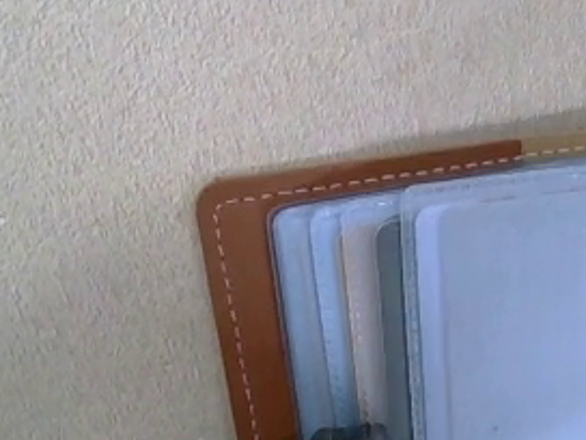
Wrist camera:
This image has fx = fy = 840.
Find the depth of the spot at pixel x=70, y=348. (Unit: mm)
The depth of the spot at pixel x=70, y=348 is 145 mm.
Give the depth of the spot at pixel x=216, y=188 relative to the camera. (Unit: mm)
The range from the camera to the spot at pixel x=216, y=188 is 143 mm.
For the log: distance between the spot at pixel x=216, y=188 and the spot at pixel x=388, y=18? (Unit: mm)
The distance of the spot at pixel x=216, y=188 from the spot at pixel x=388, y=18 is about 40 mm.
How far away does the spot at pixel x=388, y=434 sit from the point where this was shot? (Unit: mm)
The spot at pixel x=388, y=434 sits 144 mm from the camera.
